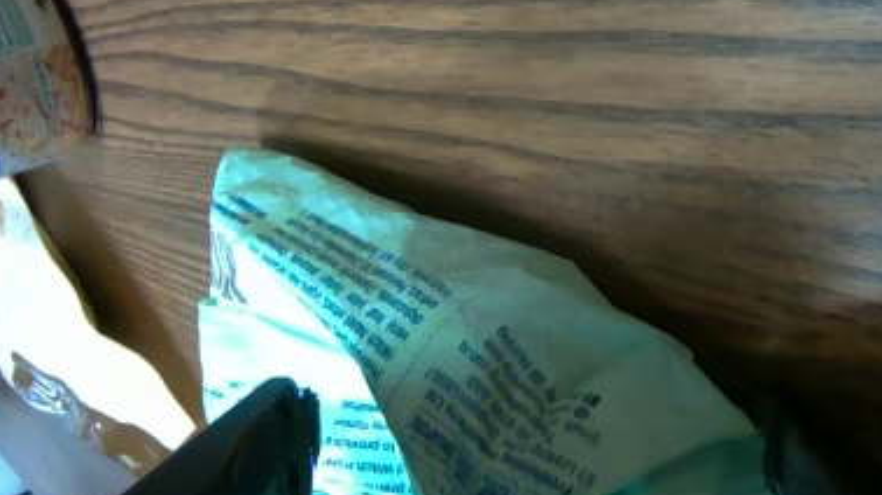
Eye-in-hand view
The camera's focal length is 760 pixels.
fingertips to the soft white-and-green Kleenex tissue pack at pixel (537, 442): 1.6 centimeters
